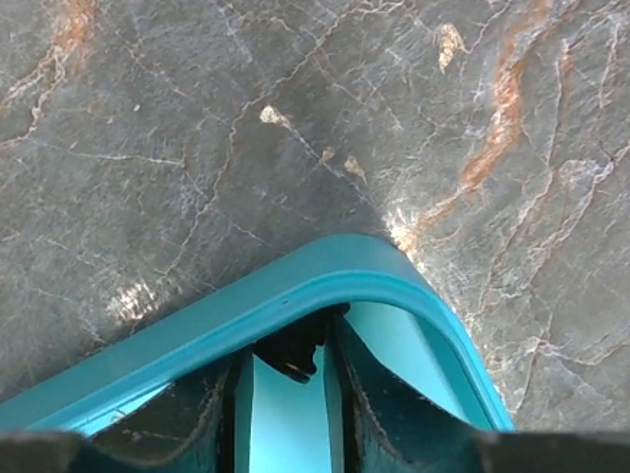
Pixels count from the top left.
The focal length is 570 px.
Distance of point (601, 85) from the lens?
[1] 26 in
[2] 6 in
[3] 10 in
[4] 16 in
[2]
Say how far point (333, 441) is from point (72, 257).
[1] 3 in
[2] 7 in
[1]
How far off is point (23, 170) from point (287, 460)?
4 in
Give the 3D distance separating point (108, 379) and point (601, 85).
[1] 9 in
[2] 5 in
[2]
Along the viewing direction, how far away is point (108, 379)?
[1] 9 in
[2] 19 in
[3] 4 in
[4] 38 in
[3]
